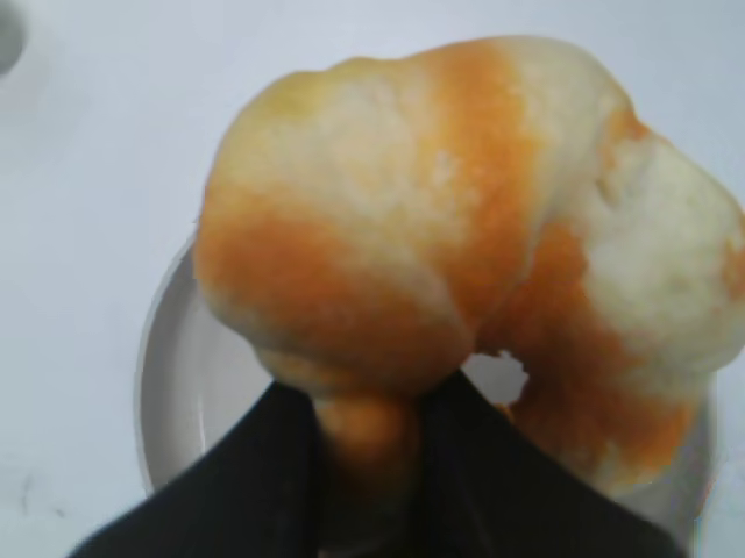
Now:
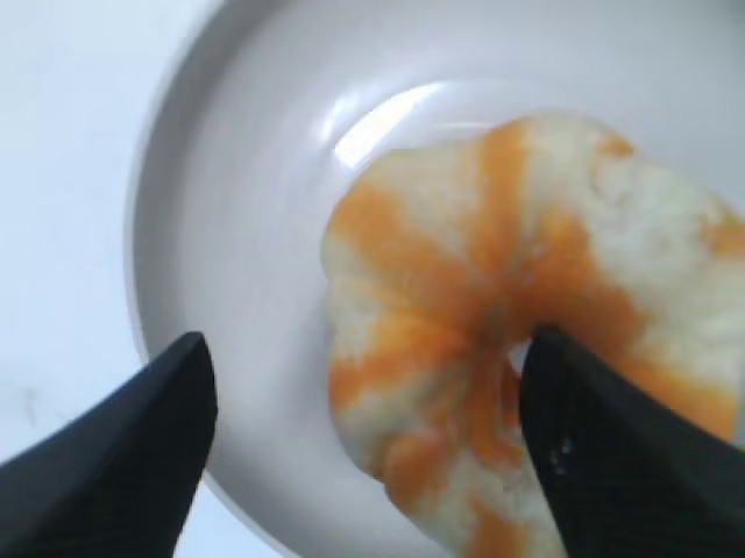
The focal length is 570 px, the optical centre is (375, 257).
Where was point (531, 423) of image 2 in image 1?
on the gripper
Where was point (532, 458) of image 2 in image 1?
on the gripper
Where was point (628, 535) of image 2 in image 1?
on the gripper
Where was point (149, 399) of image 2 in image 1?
on the gripper
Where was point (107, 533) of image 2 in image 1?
on the gripper
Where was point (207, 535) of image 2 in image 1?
out of view
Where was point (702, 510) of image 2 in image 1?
on the gripper
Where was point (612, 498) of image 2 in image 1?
on the gripper
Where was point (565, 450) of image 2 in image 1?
on the gripper
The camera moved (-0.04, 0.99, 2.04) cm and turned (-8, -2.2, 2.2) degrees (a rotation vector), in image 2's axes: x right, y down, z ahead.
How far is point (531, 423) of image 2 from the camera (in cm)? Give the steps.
Match in image 1: it moves with the camera, so can't triangulate
Depth by eye ~ 11.5 cm
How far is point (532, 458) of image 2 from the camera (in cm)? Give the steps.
Match in image 1: it moves with the camera, so can't triangulate
Depth by eye ~ 11.6 cm
